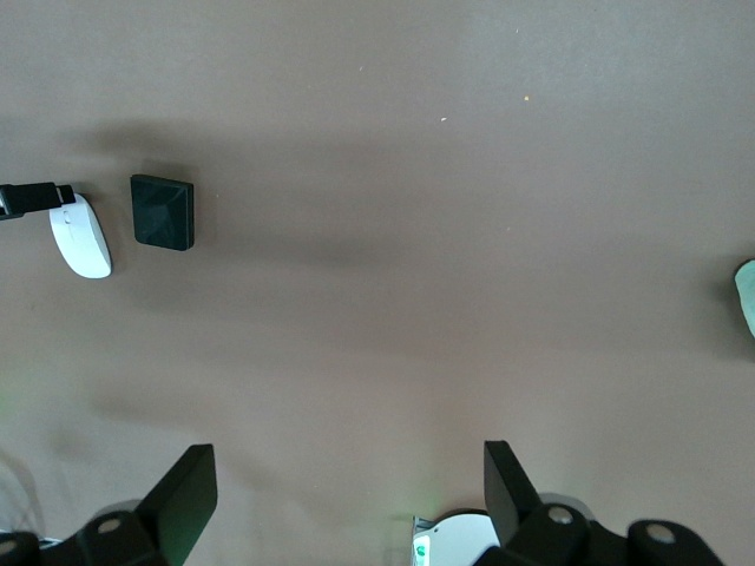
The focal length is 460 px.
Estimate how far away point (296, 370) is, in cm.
62.1
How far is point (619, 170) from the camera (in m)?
0.459
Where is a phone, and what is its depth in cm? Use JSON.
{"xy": [163, 211], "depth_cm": 54.0}
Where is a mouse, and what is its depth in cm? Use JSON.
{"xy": [80, 241], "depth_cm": 56.7}
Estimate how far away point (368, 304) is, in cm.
56.4
